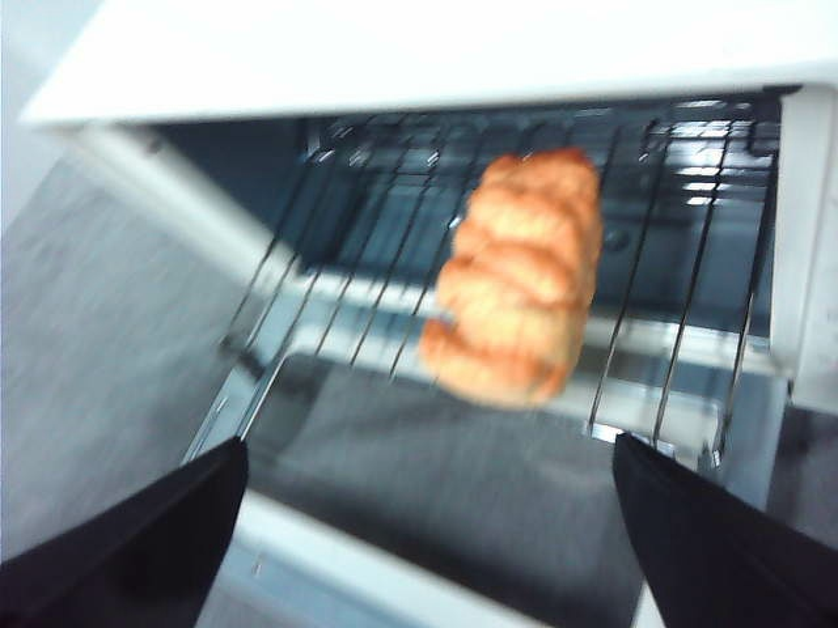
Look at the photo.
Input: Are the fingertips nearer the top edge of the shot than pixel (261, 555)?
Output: Yes
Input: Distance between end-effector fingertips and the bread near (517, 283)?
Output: About 10 cm
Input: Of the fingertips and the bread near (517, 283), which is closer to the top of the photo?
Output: The bread near (517, 283)
